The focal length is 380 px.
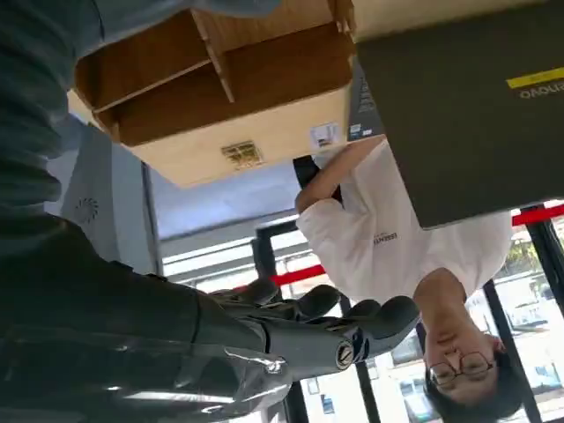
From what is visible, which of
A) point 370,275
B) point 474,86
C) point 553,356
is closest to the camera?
point 474,86

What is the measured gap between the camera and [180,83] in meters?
0.317

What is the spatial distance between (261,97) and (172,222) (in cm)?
315.6

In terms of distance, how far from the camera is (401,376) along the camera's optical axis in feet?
9.782

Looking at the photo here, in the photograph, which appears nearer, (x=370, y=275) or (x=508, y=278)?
(x=370, y=275)

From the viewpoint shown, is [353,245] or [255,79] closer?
[255,79]

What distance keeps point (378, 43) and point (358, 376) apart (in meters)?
3.147

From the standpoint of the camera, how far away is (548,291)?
293.2 centimetres

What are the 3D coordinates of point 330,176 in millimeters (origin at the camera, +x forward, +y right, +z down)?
(944, 124, -87)

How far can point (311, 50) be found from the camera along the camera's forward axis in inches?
11.81

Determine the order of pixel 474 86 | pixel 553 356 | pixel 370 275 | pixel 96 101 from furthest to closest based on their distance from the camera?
pixel 553 356
pixel 370 275
pixel 474 86
pixel 96 101

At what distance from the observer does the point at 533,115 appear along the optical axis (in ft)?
1.171

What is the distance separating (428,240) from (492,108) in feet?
1.947

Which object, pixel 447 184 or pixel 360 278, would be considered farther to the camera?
pixel 360 278

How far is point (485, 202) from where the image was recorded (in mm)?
326

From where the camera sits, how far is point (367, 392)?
3.004m

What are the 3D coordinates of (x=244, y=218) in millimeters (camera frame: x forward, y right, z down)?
(3630, -339, 63)

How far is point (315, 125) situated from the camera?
2.037 ft

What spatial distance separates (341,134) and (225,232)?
315.4 centimetres

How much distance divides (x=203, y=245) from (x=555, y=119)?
3560 millimetres

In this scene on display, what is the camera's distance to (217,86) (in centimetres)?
30.9

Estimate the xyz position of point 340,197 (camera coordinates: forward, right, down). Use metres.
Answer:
(1.009, 0.158, -0.036)

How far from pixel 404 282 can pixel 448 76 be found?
619 millimetres
